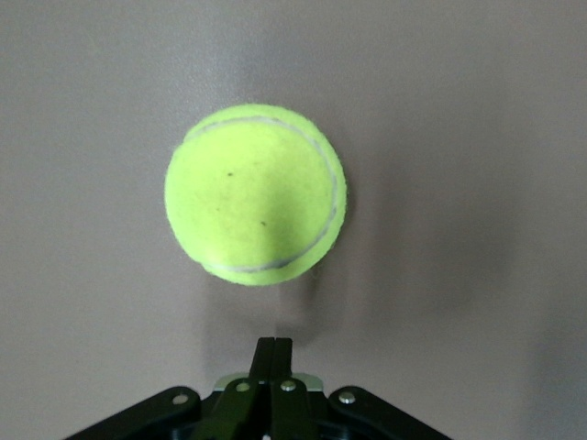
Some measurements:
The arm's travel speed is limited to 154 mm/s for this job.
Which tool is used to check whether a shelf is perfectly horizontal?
A spirit level

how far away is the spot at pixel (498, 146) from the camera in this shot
15.2cm

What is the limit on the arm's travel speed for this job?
The arm's travel speed is limited to 154 mm/s.

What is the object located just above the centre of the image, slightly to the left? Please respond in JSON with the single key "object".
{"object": "tennis ball"}

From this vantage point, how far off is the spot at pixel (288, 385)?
11.7cm

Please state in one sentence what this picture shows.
The picture shows a yellow-green tennis ball on a plain grey surface, with a black gripper at the bottom edge.

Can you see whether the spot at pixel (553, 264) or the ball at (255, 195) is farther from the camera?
the spot at pixel (553, 264)

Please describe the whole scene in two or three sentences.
A bright yellow-green tennis ball with a pale curved seam rests on a smooth grey surface. A black gripper with visible screws enters from the bottom edge, and soft shadows fall on the surface to the right of the ball.

